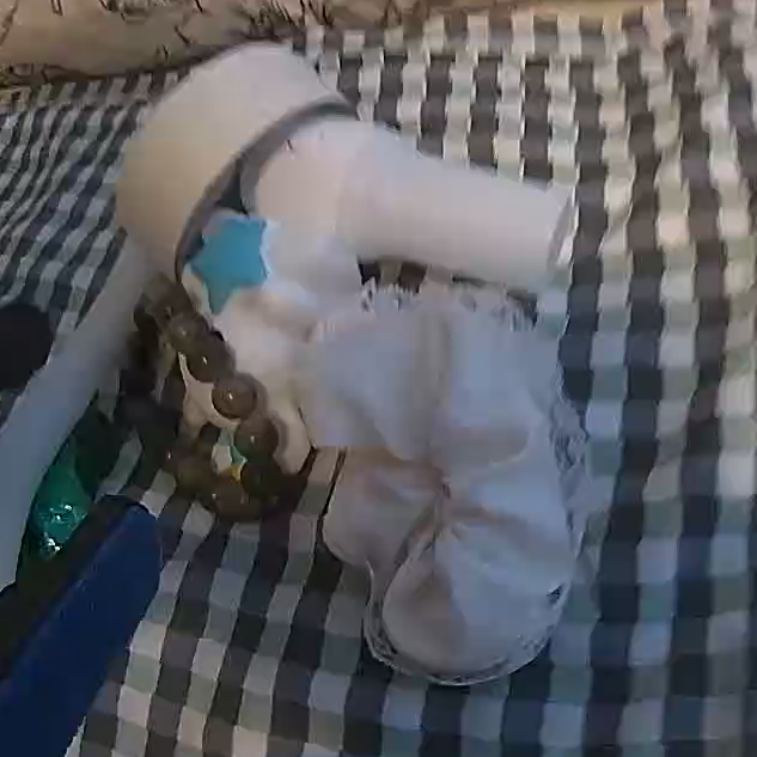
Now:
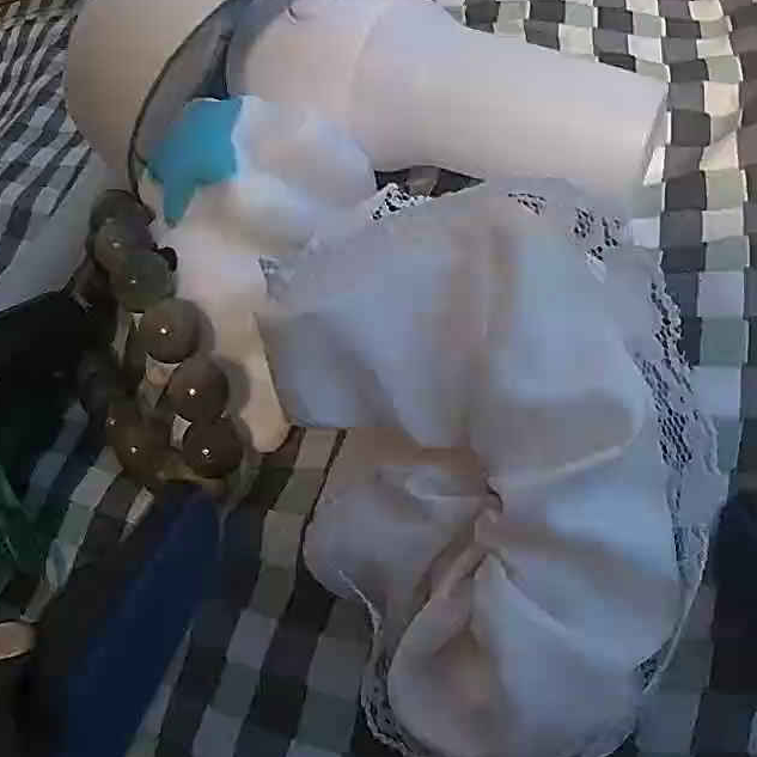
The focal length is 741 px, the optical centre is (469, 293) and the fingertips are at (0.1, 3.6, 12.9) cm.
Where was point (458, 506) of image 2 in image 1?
[423, 497]
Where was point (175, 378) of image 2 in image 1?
[239, 429]
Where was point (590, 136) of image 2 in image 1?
[512, 237]
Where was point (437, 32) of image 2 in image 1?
[401, 162]
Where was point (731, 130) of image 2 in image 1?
[623, 221]
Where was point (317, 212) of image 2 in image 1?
[322, 301]
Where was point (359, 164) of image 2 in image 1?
[348, 262]
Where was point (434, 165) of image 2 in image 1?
[399, 257]
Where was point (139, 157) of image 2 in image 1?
[182, 258]
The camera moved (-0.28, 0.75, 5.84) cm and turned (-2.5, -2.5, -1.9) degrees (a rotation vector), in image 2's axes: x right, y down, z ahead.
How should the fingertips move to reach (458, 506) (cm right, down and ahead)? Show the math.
Same point in image 1: (423, 497)
Lens distortion: small
With the camera's turn undone = (423, 497) rotated by (2.5, 2.5, 1.9) degrees = (450, 461)
Shift in y = 461 - 506 = -45 px
Pixels from centre = 461 - 293 = 168 px
Depth = (focal length * move down - pixels from centre * move ahead) / shift = (741 * 0.75 - 168 * 5.84) / (-45) = (555.75 - 981.12) / (-45) = -425.37 / (-45) = 9.5 cm
Right of the camera = (x - centre x) * depth / focal length = (458 - 469) * 9.5 / 741 = -0.1 cm
Down from the camera = (y - centre y) * depth / focal length = (506 - 293) * 9.5 / 741 = 2.7 cm
Offset = (right, down, depth) - fingertips = (-0.1, 2.7, 9.5) - (0.1, 3.6, 12.9) = (-0.2, -0.9, -3.4) cm
Between the fingers? maybe
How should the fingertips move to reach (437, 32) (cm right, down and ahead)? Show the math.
Same point in image 1: (401, 162)
Lens distortion: too large to triangulate
Estimated depth ~ 14.8 cm
Right of the camera ~ -0.7 cm
Down from the camera ~ -5.4 cm
Offset = (right, down, depth) - fingertips = (-0.7, -5.4, 14.8) - (0.1, 3.6, 12.9) = (-0.8, -9.0, 1.9) cm
Between the fingers? no
